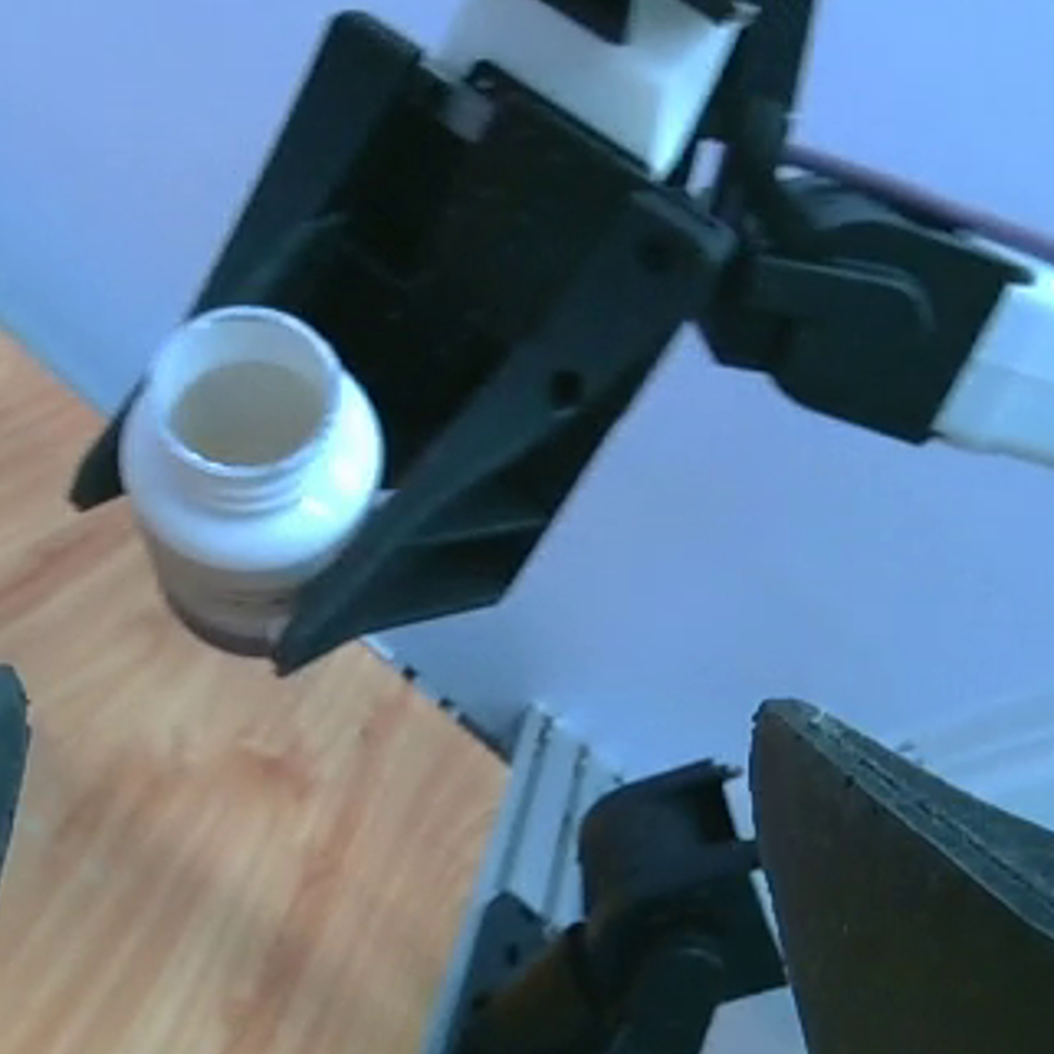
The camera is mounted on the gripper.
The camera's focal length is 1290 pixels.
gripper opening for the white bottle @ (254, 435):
0.05 meters
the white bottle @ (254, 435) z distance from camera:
0.25 meters
